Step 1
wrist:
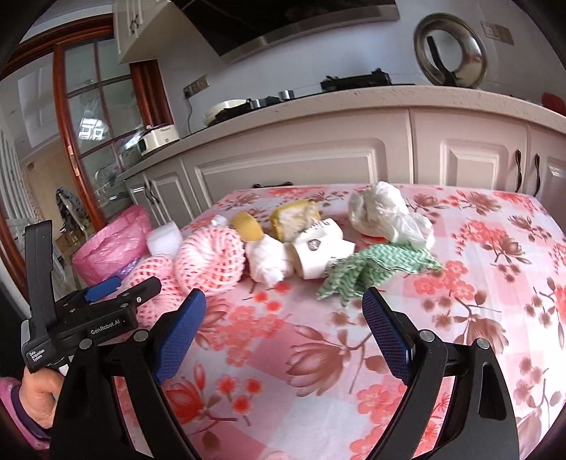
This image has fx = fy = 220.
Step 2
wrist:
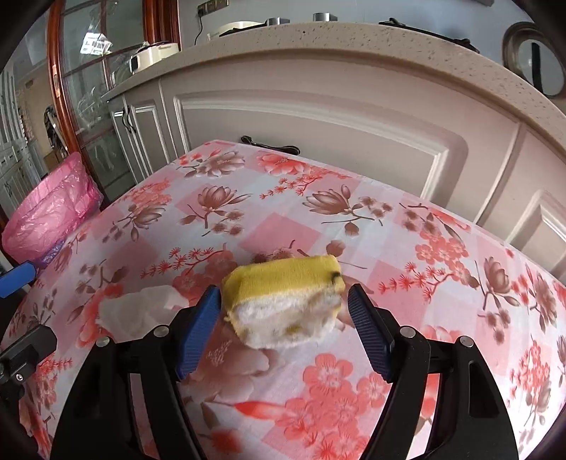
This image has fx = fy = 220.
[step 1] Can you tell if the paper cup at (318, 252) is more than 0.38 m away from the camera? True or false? false
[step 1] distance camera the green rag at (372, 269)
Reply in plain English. Somewhere near 0.183 m.
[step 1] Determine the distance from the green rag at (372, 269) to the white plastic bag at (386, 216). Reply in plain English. They're about 0.076 m apart.
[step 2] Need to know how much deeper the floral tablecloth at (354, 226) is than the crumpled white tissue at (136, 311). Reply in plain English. I'd say 0.063 m.
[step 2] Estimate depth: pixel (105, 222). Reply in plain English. Roughly 0.232 m from the viewpoint.
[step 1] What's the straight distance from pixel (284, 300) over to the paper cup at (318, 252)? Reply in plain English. Close to 0.063 m.
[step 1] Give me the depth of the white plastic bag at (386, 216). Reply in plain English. 0.226 m or so.
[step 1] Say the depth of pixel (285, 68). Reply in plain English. Its depth is about 0.856 m.
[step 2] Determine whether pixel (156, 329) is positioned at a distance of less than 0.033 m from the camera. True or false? false
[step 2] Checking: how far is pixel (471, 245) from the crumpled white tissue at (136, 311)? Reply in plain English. It comes to 0.347 m.
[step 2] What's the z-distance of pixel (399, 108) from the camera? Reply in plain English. Its depth is about 0.206 m.
